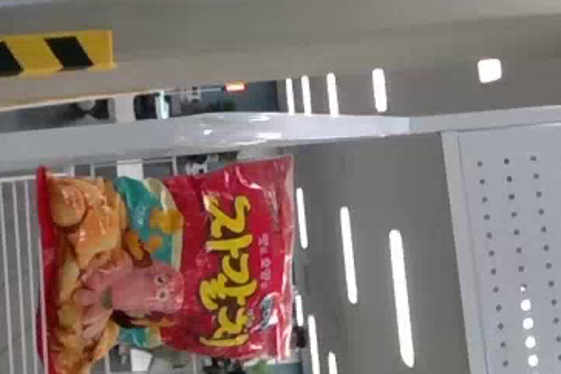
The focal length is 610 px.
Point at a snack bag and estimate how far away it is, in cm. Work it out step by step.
Pixel: (175, 261)
Endpoints: (47, 286), (290, 275)
Size in pixels = sqrt((290 - 47)^2 + (286 - 275)^2) = 243 px
Real size ≈ 20.2 cm
Depth = focal length * real size / size in pixels = 610 * 20.2 / 243 = 50.7 cm
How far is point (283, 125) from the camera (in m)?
0.332
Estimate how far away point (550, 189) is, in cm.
54.8
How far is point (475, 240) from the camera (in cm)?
54.3
